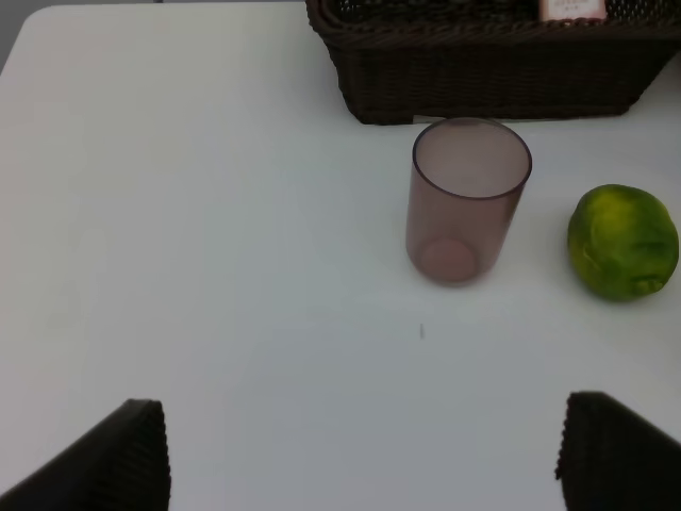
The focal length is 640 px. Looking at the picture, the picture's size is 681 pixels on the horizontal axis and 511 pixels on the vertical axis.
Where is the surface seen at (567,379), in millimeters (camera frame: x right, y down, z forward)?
(136, 74, 399)

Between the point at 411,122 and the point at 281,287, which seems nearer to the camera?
the point at 281,287

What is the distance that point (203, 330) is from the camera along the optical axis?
415 mm

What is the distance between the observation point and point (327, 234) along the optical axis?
46.5cm

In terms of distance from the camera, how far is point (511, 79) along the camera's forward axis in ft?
1.605

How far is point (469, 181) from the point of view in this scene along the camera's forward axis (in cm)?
39.6

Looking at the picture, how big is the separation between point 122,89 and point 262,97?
0.119 meters

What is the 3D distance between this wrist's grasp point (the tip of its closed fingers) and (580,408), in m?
0.039

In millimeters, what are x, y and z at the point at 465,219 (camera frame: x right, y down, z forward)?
(69, -22, 369)

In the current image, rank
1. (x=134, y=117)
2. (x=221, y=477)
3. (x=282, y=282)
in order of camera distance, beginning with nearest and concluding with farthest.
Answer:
1. (x=221, y=477)
2. (x=282, y=282)
3. (x=134, y=117)

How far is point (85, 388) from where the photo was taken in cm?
39.0

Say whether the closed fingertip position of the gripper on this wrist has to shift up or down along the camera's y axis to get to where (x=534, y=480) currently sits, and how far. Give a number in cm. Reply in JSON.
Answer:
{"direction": "down", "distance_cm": 9.3}

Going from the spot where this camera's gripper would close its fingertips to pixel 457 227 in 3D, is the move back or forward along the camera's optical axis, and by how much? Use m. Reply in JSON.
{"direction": "forward", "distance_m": 0.254}

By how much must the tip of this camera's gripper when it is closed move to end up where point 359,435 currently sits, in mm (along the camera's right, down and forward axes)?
(4, 72, 251)

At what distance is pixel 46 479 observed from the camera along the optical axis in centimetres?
9.1

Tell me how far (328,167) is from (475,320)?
171 millimetres

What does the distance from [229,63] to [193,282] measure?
0.239m

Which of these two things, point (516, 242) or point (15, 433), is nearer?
point (15, 433)

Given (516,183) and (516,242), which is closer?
(516,183)

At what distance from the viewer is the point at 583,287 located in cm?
44.0

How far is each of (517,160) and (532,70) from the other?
13.6 cm

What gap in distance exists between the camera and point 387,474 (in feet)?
1.185

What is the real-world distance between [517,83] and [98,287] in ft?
1.108

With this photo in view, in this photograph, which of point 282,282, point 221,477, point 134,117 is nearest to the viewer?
point 221,477

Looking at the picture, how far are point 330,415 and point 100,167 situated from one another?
0.270m

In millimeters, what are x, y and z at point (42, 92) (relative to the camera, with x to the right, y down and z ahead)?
(-257, -141, 552)

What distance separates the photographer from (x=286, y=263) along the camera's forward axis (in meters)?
0.449
